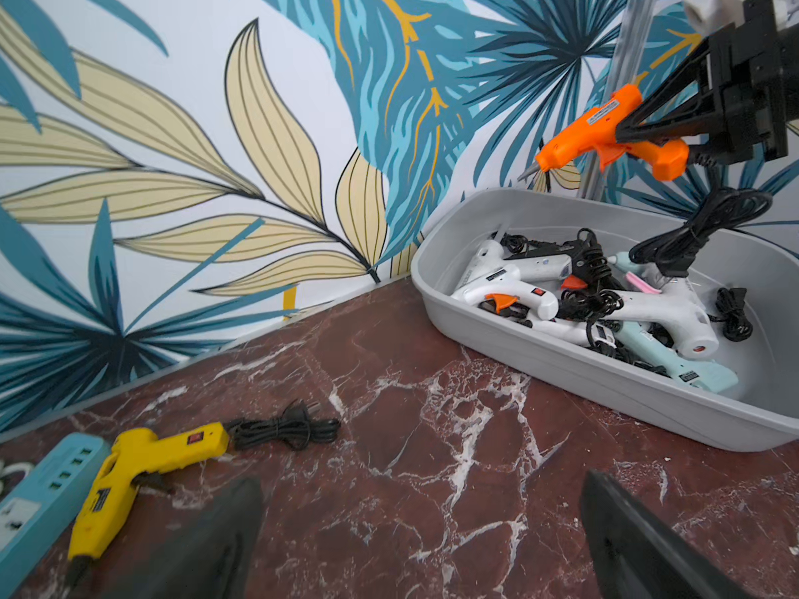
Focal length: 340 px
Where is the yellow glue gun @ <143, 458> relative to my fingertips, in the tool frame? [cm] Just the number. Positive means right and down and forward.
-28.1, +20.2, +17.3

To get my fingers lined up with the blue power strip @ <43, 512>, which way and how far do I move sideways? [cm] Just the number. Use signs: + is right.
-33.8

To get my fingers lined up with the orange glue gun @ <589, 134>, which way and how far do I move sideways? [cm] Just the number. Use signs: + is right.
+16.5

